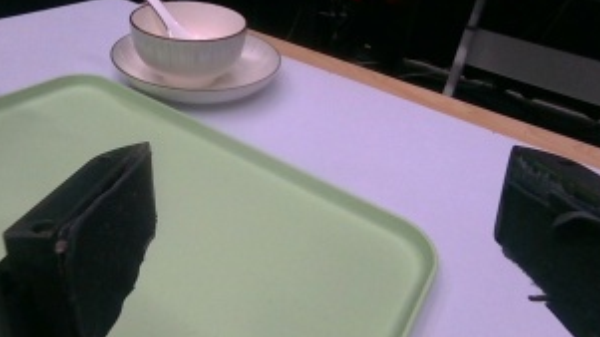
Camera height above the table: 20.8 cm.
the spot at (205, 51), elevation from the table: 5.9 cm.
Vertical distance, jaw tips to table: 14.3 cm.
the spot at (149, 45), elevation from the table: 5.9 cm.
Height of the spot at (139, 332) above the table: 0.0 cm.
